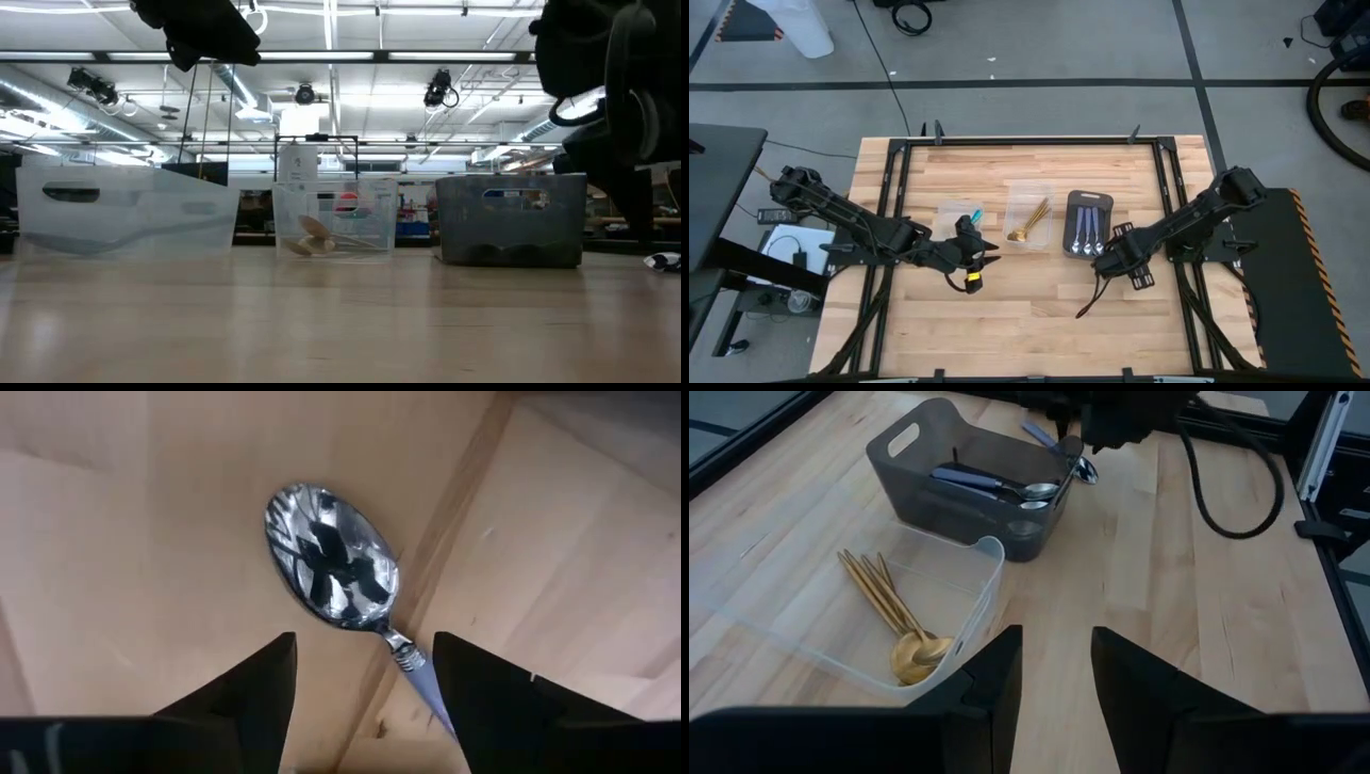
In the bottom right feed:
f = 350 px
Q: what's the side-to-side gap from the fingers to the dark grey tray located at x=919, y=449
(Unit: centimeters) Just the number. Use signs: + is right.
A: -14.6
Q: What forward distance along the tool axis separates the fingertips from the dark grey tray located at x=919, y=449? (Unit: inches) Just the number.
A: 13.6
